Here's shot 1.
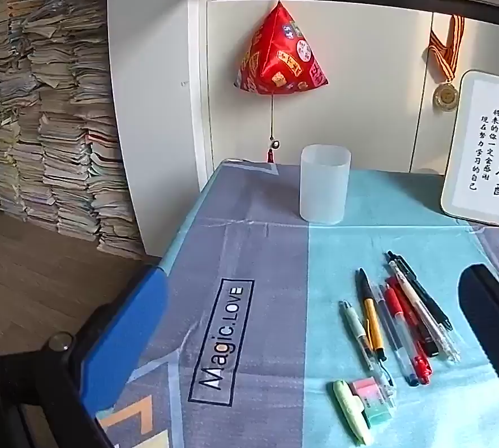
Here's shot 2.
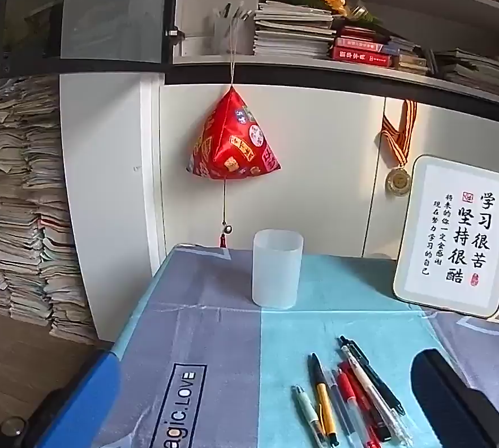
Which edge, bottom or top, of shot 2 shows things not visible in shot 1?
top
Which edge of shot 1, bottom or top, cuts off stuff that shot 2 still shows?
top
